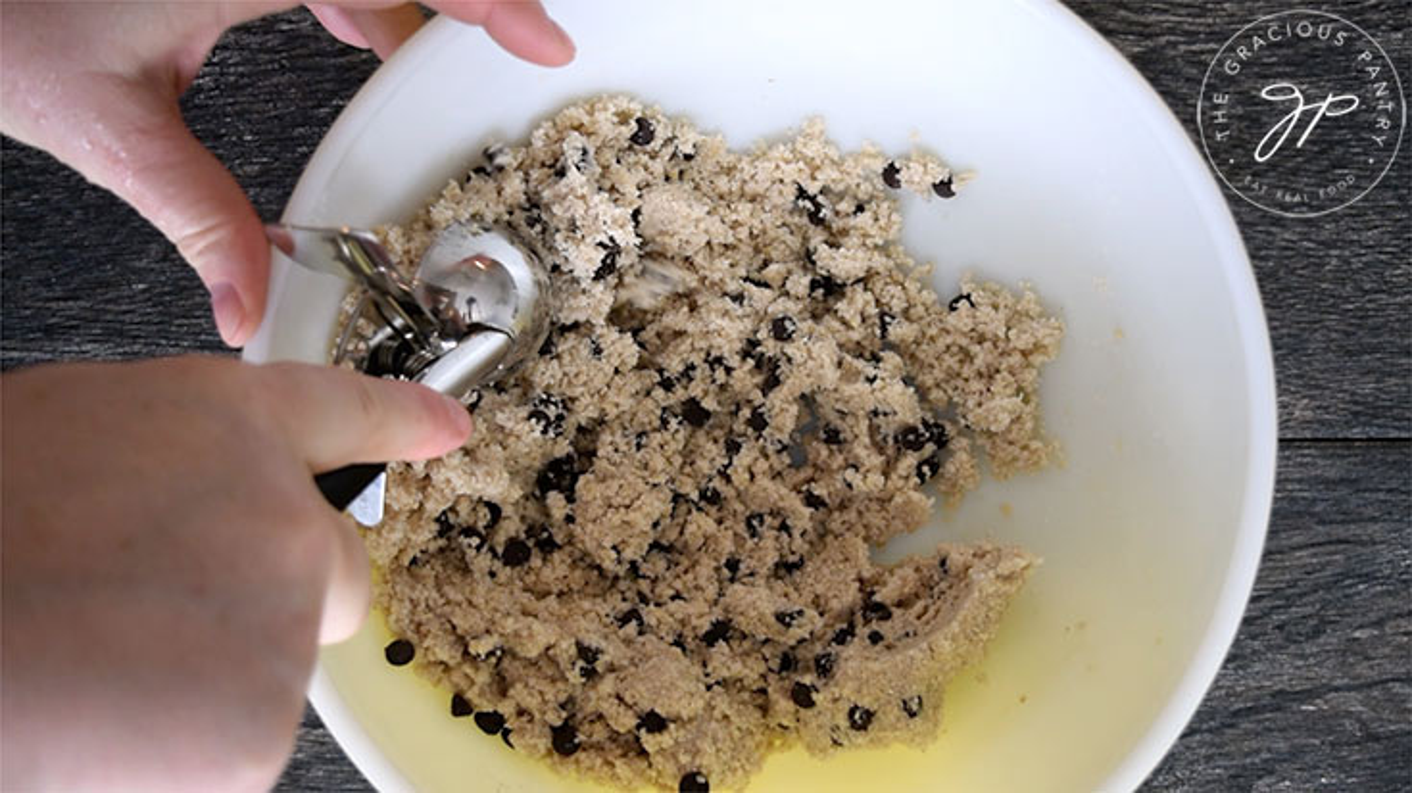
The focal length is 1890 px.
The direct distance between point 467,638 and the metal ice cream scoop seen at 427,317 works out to 0.097 meters.
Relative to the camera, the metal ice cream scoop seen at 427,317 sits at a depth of 0.550 meters.
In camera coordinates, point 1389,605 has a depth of 0.642 meters.
